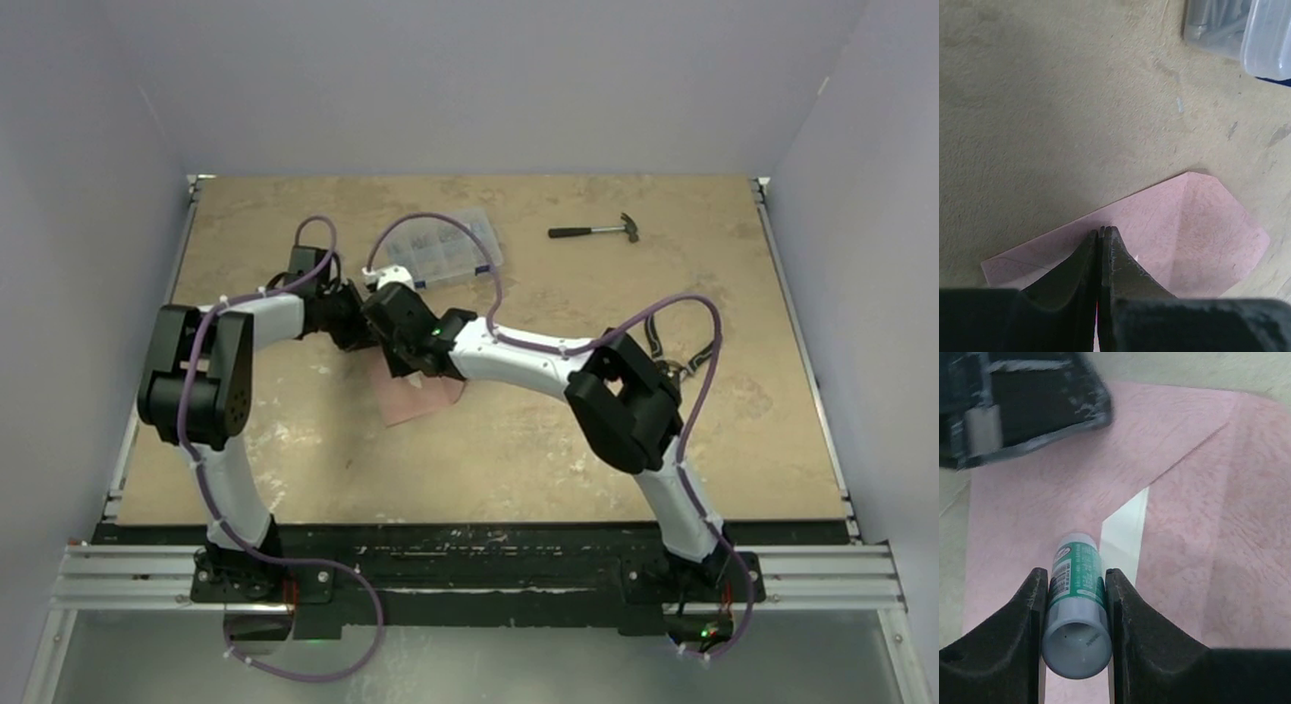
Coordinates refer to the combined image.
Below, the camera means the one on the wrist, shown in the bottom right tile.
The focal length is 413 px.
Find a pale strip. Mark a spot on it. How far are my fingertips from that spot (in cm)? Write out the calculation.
Where the fingertips would meet: pixel (1077, 606), depth ≈ 14.8 cm
Pale strip: pixel (1124, 525), depth ≈ 18.2 cm
Forward = object depth - fingertip depth = 18.2 - 14.8 = 3.4 cm
Right of the fingertips ≈ 2.0 cm
Down from the fingertips ≈ -2.9 cm
Total distance = √(forward² + right² + down²) = √(3.4² + 2.0² + (-2.9)²) = 4.9 cm
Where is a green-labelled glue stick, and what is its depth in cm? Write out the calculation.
Location: (1077, 585)
Edges: (1048, 606), (1105, 606)
Span in pixels = 1105 - 1048 = 57 px
Actual span ≈ 1.6 cm
Distance = focal length × actual span / span in pixels = 413 × 1.6 / 57 = 11.6 cm
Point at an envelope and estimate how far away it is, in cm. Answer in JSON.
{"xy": [1280, 556], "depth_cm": 17.9}
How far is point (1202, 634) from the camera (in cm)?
18.8
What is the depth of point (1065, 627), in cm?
11.2
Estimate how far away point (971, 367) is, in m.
0.09
